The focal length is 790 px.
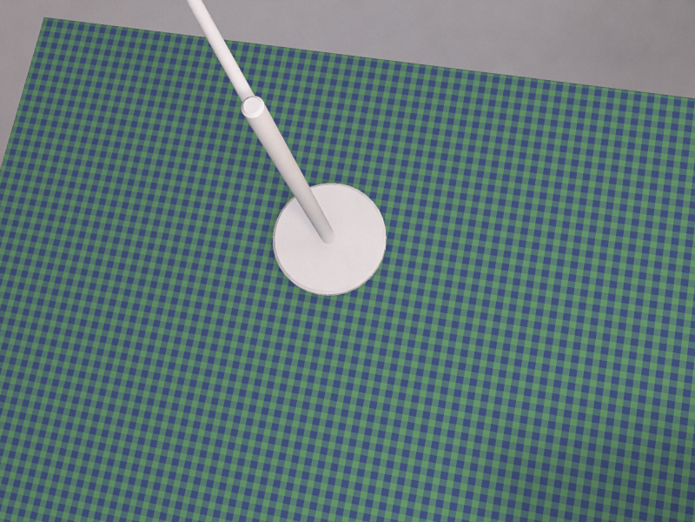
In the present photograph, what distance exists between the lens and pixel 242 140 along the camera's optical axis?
840 mm

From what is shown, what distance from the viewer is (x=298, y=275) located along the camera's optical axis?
30.98 inches

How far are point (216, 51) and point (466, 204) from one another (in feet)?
1.239

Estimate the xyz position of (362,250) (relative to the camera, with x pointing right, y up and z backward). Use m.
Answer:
(0.015, 0.010, -0.785)

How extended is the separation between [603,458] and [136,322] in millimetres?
476

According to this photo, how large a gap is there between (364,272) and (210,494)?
26.2 centimetres

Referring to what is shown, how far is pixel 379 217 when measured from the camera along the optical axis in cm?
79.0

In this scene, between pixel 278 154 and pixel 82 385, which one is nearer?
pixel 278 154

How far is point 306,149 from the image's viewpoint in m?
0.829

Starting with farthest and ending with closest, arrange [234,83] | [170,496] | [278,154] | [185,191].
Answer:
[185,191]
[170,496]
[278,154]
[234,83]

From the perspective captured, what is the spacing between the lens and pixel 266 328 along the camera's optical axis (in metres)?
0.794

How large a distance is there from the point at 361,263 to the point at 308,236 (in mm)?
61

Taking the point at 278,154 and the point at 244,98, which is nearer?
the point at 244,98

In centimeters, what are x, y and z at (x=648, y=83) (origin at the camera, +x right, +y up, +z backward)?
(61.4, 36.2, -160.8)

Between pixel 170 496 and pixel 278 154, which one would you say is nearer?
pixel 278 154

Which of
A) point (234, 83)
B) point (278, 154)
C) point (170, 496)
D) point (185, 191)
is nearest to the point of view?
point (234, 83)

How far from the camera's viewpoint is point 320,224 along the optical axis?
2.361ft

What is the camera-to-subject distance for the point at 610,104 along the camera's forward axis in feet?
2.628

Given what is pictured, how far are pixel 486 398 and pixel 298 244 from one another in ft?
0.784

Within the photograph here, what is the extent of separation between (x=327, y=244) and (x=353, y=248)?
2.7 cm

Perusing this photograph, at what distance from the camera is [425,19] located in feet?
5.564

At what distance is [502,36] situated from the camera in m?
1.667

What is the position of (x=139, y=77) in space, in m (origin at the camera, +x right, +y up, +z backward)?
(-0.230, 0.202, -0.870)
